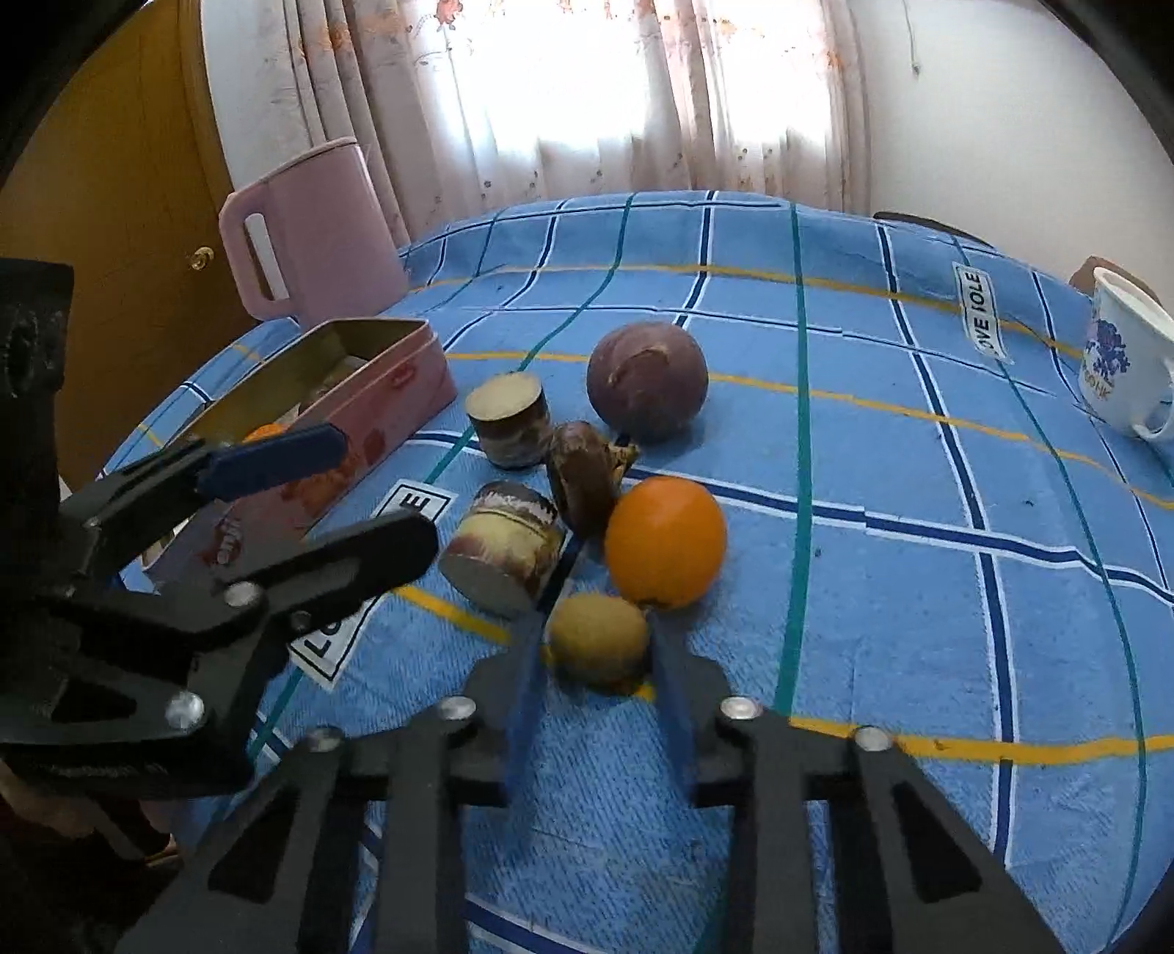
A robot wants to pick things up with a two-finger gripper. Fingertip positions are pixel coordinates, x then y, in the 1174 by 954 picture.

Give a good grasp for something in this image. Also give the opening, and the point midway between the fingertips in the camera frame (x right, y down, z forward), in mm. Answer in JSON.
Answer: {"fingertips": [[565, 419], [730, 384]], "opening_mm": 73, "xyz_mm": [24, -44, 183]}

